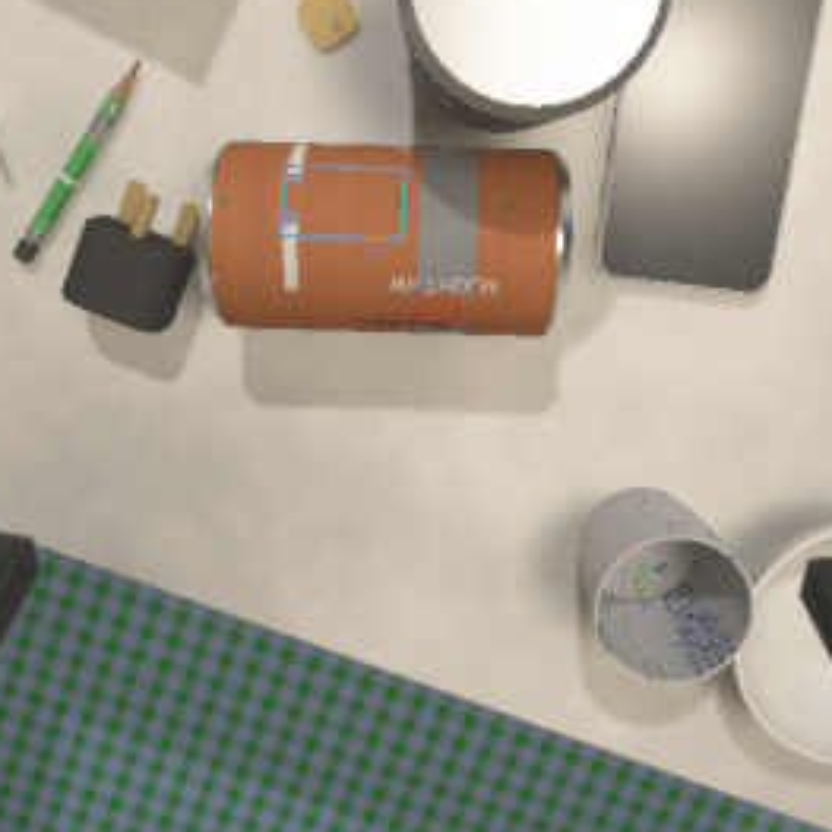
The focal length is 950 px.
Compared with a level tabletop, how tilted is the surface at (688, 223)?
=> 0°
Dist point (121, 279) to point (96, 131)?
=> 61mm
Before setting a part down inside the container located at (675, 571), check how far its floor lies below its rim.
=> 58mm
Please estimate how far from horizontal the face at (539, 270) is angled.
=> 11°
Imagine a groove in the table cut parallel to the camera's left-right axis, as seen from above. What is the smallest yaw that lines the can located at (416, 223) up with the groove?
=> 2°
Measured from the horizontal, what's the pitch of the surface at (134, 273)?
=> 2°
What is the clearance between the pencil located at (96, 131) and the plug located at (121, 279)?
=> 15mm
